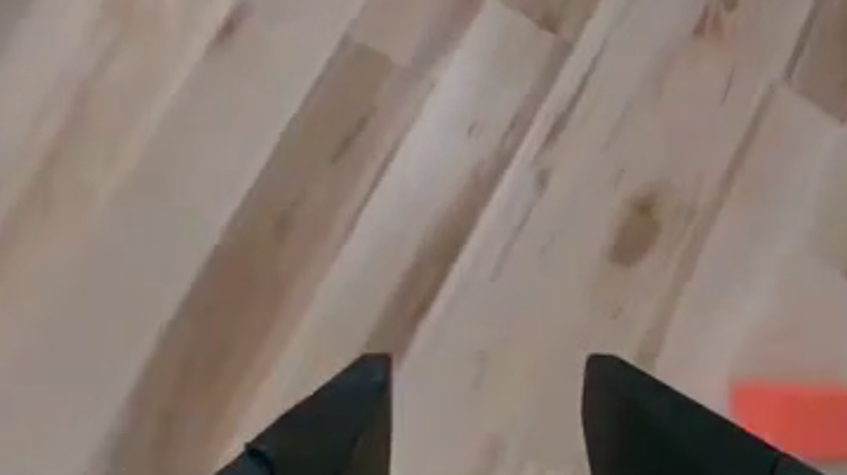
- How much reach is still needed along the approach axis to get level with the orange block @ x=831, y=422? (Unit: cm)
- 18.1 centimeters along the approach axis.
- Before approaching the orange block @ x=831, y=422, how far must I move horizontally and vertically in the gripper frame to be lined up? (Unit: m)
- Go 0.158 meters to the right and 0.117 meters down.
